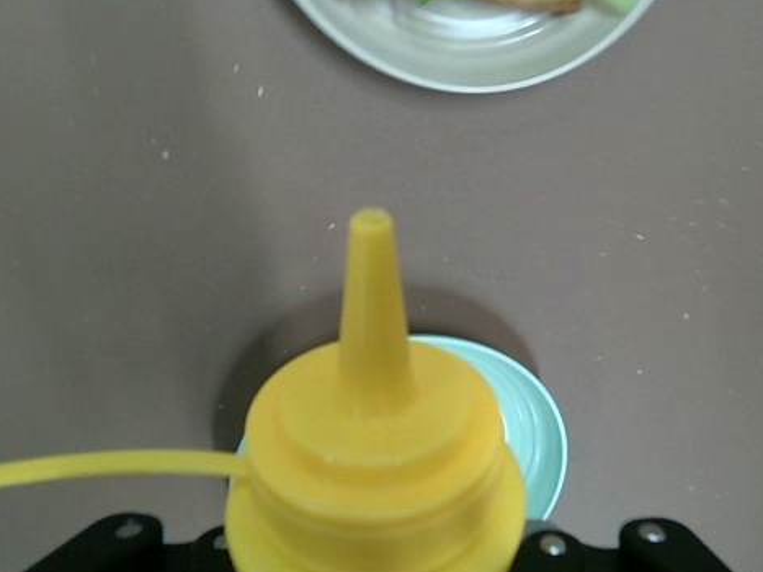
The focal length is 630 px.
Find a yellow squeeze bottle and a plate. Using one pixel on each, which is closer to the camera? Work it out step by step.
Yellow squeeze bottle: at (378, 509), depth: about 9.4 cm
Plate: at (443, 44), depth: about 29.1 cm
Comparison: 9.4 < 29.1
Closer: yellow squeeze bottle
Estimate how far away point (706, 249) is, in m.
0.380
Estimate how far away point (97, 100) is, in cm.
28.0
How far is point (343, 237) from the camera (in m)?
0.328
